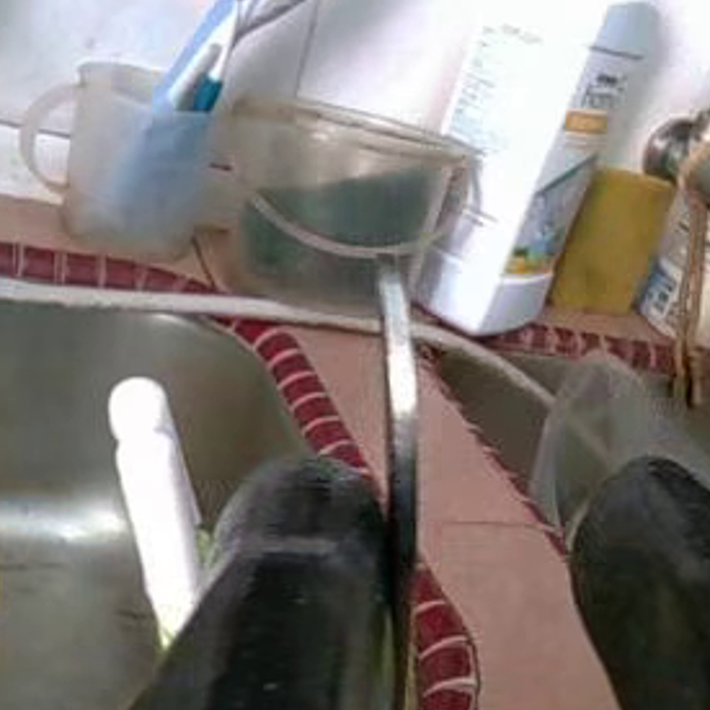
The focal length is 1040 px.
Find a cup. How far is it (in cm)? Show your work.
Position in the image: (138, 156)
Opposite edges: (22, 134), (205, 180)
Span in the image = √((205 − 22)² + (180 − 134)²) = 189 px
Physical span ≈ 9.8 cm
Distance from the camera = focal length × physical span / span in the image = 1040 × 9.8 / 189 = 53.9 cm
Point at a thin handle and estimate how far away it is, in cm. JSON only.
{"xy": [52, 96], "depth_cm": 51.2}
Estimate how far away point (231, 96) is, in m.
0.546
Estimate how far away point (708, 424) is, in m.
0.696
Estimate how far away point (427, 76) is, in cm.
59.1
